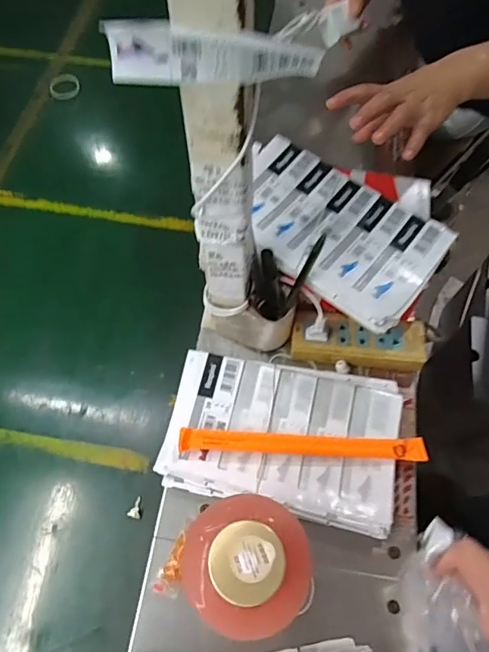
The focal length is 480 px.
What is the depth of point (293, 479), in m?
0.514
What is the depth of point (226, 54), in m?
0.274
